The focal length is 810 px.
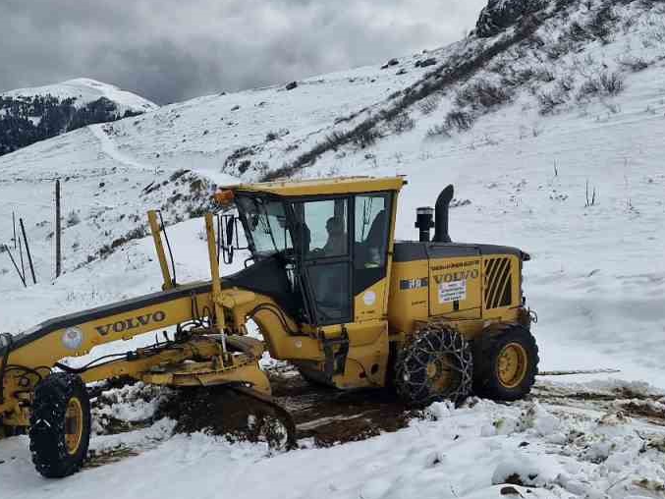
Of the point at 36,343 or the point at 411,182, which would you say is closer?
the point at 36,343

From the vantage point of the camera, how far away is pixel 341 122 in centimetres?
4331

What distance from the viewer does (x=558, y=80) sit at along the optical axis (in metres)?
25.3

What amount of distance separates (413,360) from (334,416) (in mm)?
987

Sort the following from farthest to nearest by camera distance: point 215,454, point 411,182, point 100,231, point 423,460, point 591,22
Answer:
1. point 100,231
2. point 591,22
3. point 411,182
4. point 215,454
5. point 423,460

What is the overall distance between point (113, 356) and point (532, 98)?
65.1 feet

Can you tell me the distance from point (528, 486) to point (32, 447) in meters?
4.03

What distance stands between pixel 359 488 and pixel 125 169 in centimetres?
5751

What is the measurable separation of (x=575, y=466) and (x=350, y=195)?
3.56m

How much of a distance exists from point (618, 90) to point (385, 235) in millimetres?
15911

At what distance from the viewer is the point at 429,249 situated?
358 inches

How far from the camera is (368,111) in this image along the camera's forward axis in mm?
43014

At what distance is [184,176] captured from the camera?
4279 cm

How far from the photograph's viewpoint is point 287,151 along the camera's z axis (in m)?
40.1

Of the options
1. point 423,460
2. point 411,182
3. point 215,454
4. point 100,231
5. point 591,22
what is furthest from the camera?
point 100,231

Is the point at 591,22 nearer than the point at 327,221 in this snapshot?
No

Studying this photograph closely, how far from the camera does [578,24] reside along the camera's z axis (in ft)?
100

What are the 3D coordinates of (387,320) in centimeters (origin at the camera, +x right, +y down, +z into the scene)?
(56, 77, 884)

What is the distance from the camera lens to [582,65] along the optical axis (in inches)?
1005

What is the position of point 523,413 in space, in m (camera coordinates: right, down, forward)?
(1.52, 1.34, 6.87)

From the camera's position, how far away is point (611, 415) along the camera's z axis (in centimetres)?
676

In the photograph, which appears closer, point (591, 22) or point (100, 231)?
point (591, 22)

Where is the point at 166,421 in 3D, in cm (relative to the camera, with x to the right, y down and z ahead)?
(-171, 178, 816)
